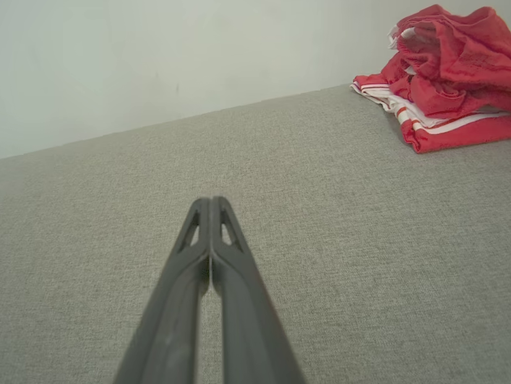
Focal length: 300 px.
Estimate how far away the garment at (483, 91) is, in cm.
24.7
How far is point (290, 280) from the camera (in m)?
0.191
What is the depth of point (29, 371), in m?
0.185
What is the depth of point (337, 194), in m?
0.239
